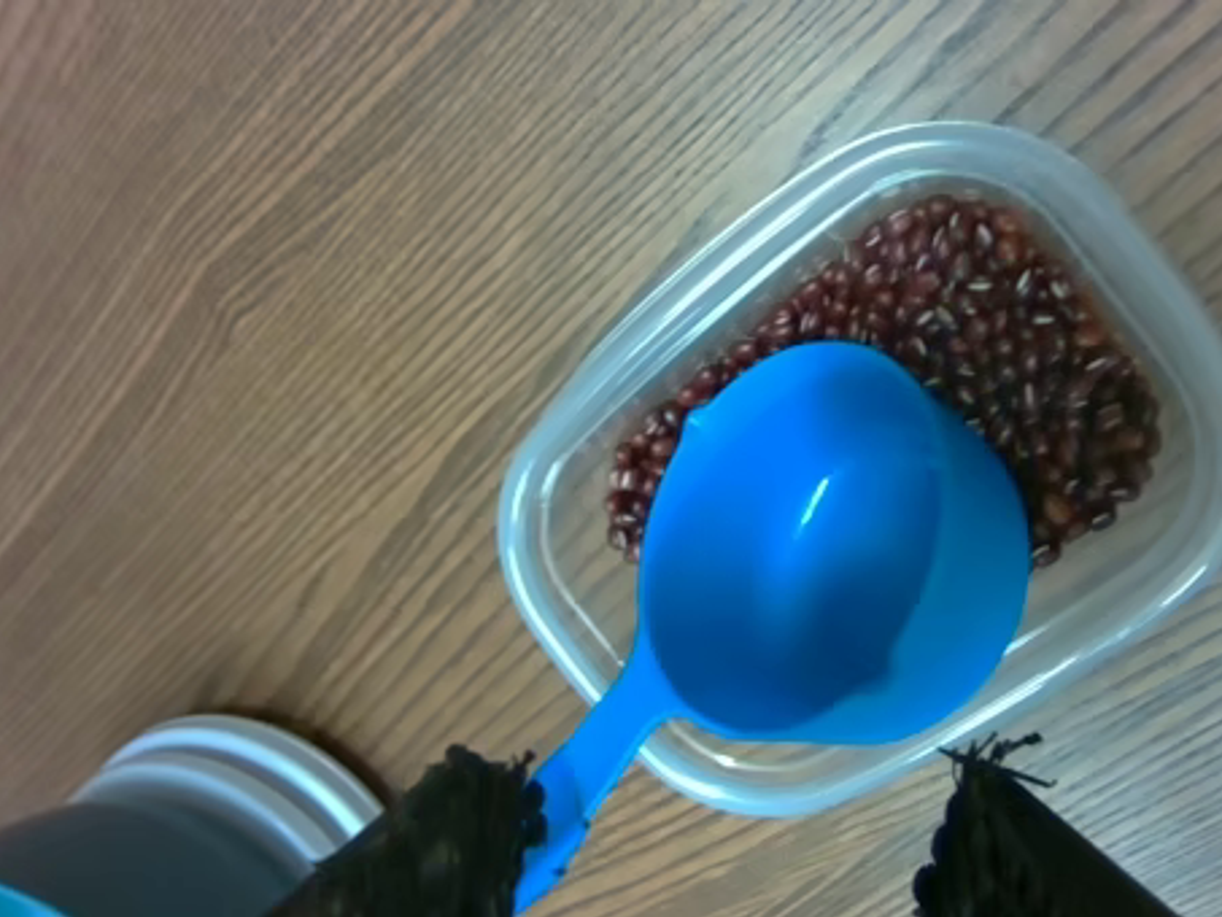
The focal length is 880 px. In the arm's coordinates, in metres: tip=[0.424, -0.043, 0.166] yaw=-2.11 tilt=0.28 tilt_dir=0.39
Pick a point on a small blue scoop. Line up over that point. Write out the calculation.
Small blue scoop: at (834, 554)
Where the gripper would land: (862, 484)
Error right in the image ≈ -0.006 m
Error up in the image ≈ -0.017 m
Image right, in the arm's axes = (cos(yaw), sin(yaw)) = (cos(-2.11), sin(-2.11)) = (-0.513, -0.858)
Image up, in the arm's axes = (-sin(yaw), cos(yaw)) = (0.858, -0.513)
Move = error right × image right + error up × image up = -0.006 × (-0.513, -0.858) + (-0.017) × (0.858, -0.513) = (-0.012, 0.014) m
Target = tip + move = (0.424, -0.043) + (-0.012, 0.014) = (0.412, -0.029) m
Length of the move = √((-0.012)² + 0.014²) = 0.018 m
Lined up before moving (within 0.02 m)? 0.018 < 0.02, so yes
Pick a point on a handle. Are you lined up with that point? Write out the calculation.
Handle: at (589, 764)
Where the gripper would land: (862, 484)
Error right in the image ≈ -0.057 m
Error up in the image ≈ -0.060 m
Image right, in the arm's axes = (cos(yaw), sin(yaw)) = (cos(-2.11), sin(-2.11)) = (-0.513, -0.858)
Image up, in the arm's axes = (-sin(yaw), cos(yaw)) = (0.858, -0.513)
Move = error right × image right + error up × image up = -0.057 × (-0.513, -0.858) + (-0.060) × (0.858, -0.513) = (-0.022, 0.080) m
Target = tip + move = (0.424, -0.043) + (-0.022, 0.080) = (0.402, 0.037) m
Length of the move = √((-0.022)² + 0.080²) = 0.083 m
Lined up (within 0.02 m)? 0.083 ≥ 0.02, so no
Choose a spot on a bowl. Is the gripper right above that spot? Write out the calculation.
Bowl: at (1134, 567)
Where the gripper would land: (862, 484)
Error right in the image ≈ 0.060 m
Error up in the image ≈ -0.006 m
Image right, in the arm's axes = (cos(yaw), sin(yaw)) = (cos(-2.11), sin(-2.11)) = (-0.513, -0.858)
Image up, in the arm's axes = (-sin(yaw), cos(yaw)) = (0.858, -0.513)
Move = error right × image right + error up × image up = 0.060 × (-0.513, -0.858) + (-0.006) × (0.858, -0.513) = (-0.036, -0.048) m
Target = tip + move = (0.424, -0.043) + (-0.036, -0.048) = (0.388, -0.091) m
Length of the move = √((-0.036)² + (-0.048)²) = 0.060 m
Lined up (within 0.02 m)? 0.060 ≥ 0.02, so no
